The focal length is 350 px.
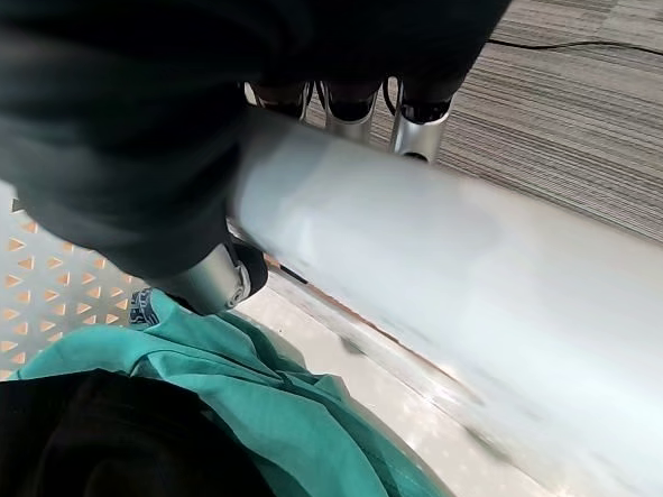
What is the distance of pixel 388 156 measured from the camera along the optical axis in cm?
8.3

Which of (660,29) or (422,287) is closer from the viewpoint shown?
(422,287)

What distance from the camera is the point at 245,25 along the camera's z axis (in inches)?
2.07

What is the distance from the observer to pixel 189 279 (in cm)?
7.9

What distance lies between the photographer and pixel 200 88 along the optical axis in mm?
57

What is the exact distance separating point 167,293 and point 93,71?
0.053 m

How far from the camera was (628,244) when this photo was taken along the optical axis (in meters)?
0.066

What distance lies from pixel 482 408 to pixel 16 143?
0.092 m

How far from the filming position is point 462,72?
0.292 ft

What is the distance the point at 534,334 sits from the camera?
6.5cm

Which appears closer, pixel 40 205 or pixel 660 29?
pixel 40 205

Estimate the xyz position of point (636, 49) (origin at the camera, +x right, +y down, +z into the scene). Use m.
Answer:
(0.574, -0.373, 0.705)

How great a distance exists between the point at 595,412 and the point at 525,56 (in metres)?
0.923

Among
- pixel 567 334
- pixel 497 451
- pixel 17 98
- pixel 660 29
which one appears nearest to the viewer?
pixel 17 98

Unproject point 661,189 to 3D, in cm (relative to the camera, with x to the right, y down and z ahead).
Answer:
(55.0, -9.8, 61.8)

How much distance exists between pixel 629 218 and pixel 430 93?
0.711m

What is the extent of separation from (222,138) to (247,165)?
18 millimetres

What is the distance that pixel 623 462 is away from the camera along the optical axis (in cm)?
5.7

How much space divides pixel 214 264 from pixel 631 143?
824 millimetres

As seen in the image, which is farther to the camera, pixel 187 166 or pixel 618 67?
pixel 618 67

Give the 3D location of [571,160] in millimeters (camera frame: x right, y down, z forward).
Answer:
(445, -161, 690)

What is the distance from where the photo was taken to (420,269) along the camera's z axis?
2.81 inches

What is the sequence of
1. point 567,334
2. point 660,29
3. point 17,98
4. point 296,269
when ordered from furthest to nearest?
point 660,29, point 296,269, point 567,334, point 17,98
